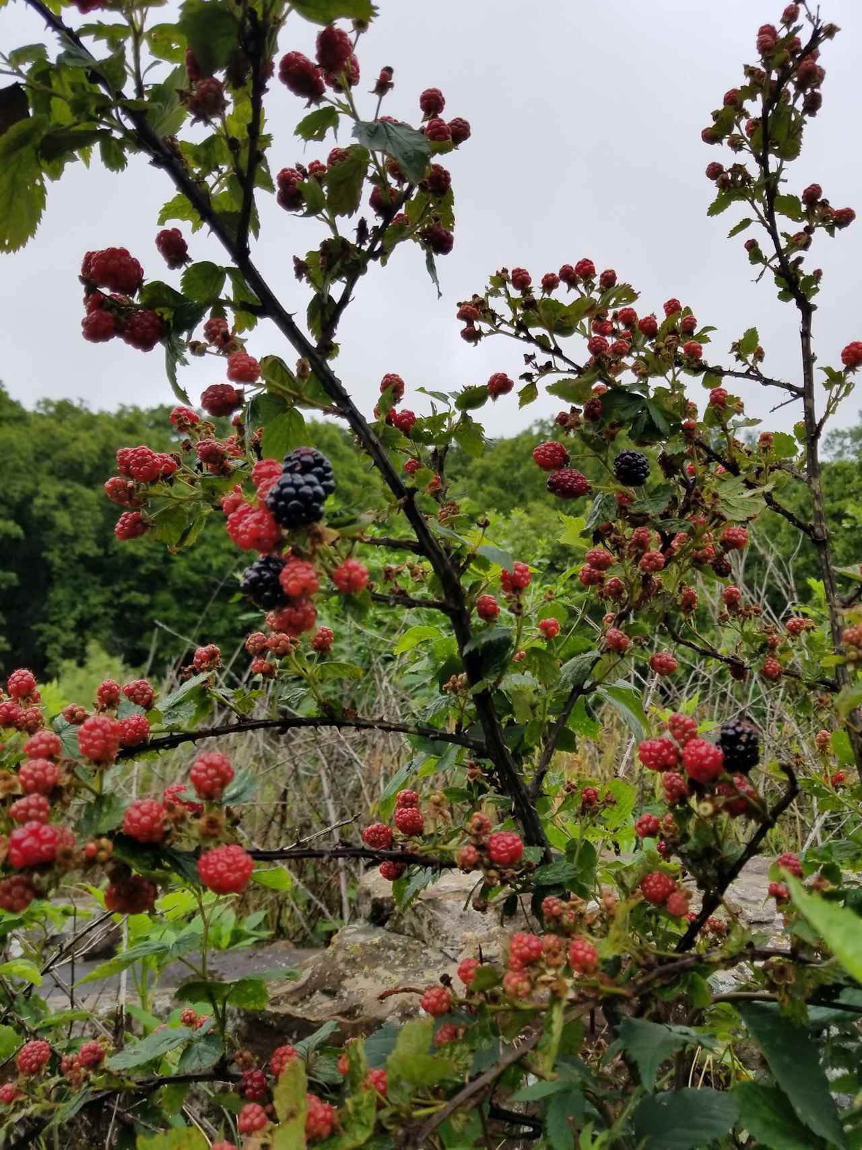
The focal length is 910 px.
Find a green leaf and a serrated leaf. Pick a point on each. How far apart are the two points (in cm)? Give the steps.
Green leaf: at (128, 959), depth ≈ 37.4 cm
Serrated leaf: at (149, 1047), depth ≈ 32.7 cm
Offset in the image plane ≈ 2.6 cm
Depth offset = 37.4 − 32.7 = 4.7 cm
Distance = √(offset in the image plane² + depth offset²) = √(2.6² + 4.7²) = 5.4 cm
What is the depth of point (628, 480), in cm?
33.4
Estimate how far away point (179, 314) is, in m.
0.262
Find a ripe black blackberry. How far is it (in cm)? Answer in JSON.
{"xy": [302, 488], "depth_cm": 22.7}
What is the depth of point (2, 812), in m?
0.234
